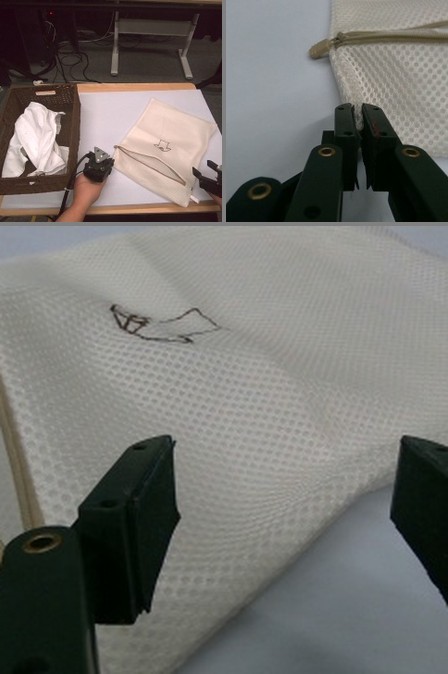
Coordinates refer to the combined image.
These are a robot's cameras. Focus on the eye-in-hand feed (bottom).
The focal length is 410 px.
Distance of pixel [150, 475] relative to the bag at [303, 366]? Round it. 0.15m.
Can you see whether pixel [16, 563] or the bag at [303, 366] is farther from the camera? The bag at [303, 366].
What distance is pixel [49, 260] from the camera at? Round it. 0.29m.
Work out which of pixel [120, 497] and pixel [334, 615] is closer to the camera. Pixel [120, 497].
